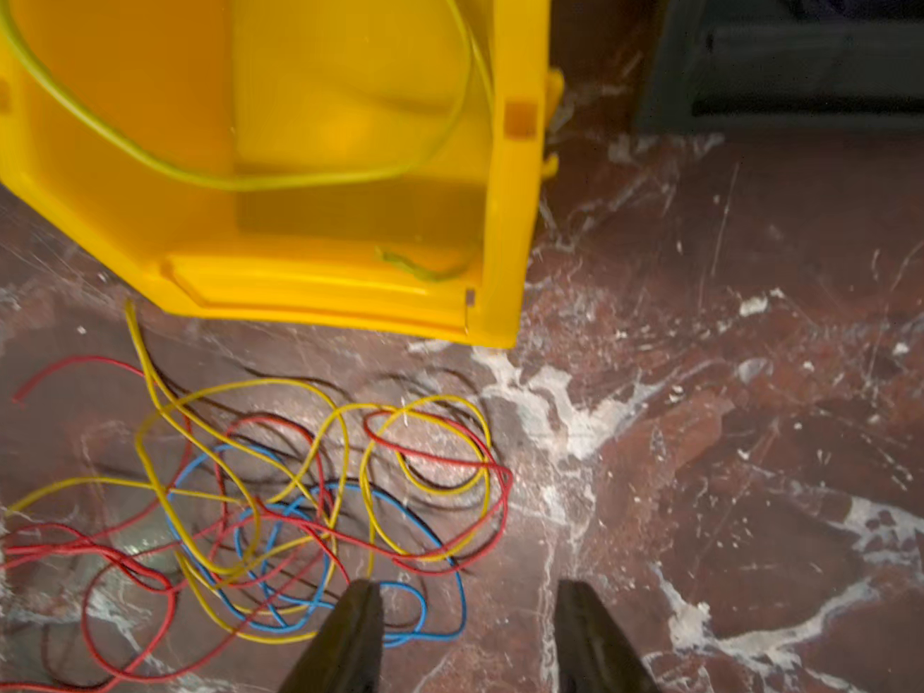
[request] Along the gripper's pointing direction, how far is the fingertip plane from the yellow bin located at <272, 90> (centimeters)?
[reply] 12cm
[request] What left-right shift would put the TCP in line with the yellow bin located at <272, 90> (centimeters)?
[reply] left: 7cm
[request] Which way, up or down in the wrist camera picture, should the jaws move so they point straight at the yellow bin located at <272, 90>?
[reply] up
